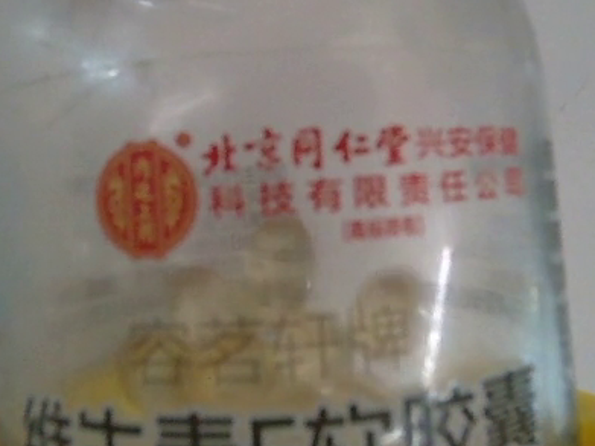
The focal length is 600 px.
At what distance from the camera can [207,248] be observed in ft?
0.172

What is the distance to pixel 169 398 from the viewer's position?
5.0cm

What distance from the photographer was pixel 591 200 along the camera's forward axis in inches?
6.70

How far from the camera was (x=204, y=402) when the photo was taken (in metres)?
0.050

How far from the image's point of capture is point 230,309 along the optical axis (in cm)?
5.1

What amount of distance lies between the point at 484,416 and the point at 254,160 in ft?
0.101

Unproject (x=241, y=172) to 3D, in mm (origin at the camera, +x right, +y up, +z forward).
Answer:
(-5, 4, 53)

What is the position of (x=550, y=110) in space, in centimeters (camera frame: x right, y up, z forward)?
(7.0, 3.1, 16.4)

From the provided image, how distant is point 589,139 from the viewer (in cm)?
17.0

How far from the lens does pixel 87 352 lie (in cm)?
5.4

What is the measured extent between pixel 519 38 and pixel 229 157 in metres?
0.130

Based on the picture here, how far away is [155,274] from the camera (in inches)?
2.08
